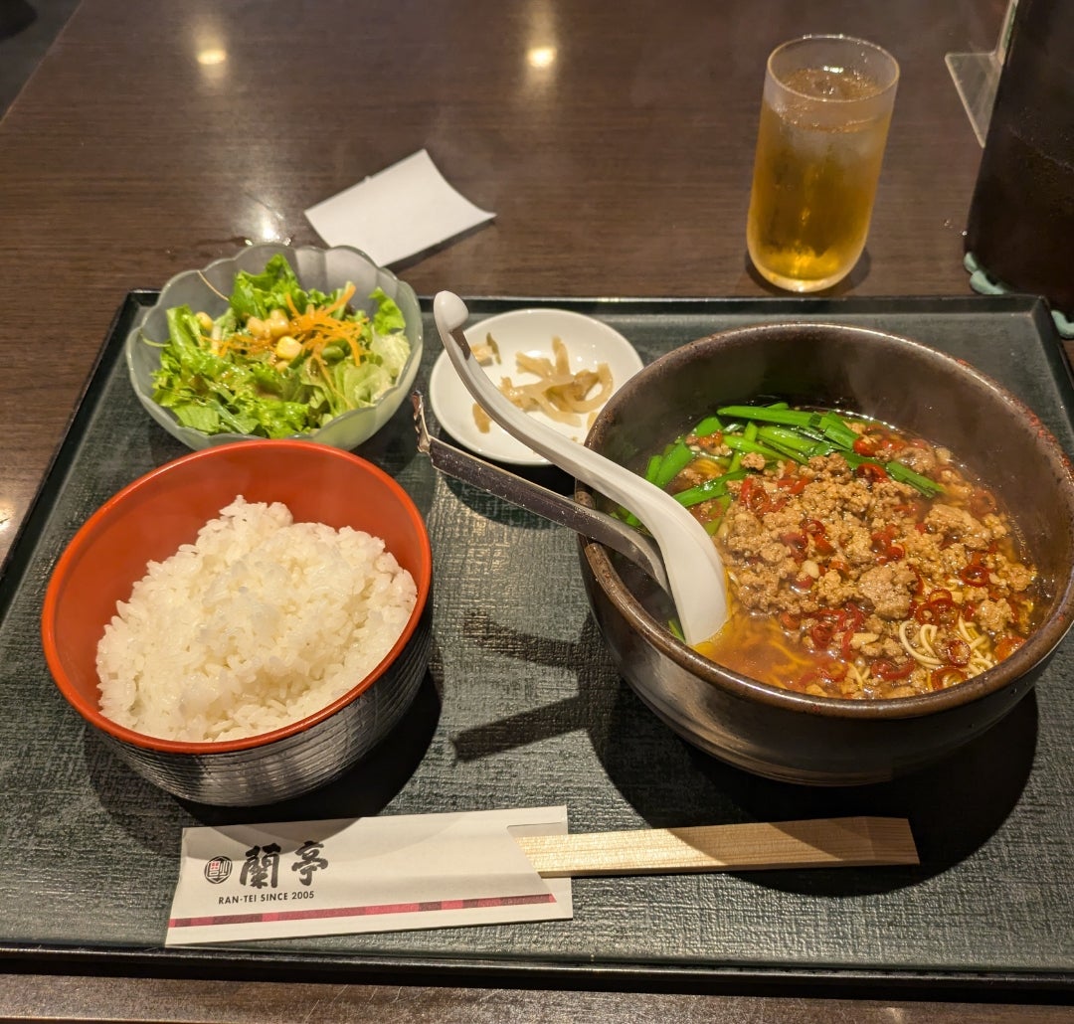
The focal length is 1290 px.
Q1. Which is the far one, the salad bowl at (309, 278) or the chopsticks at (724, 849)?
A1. the salad bowl

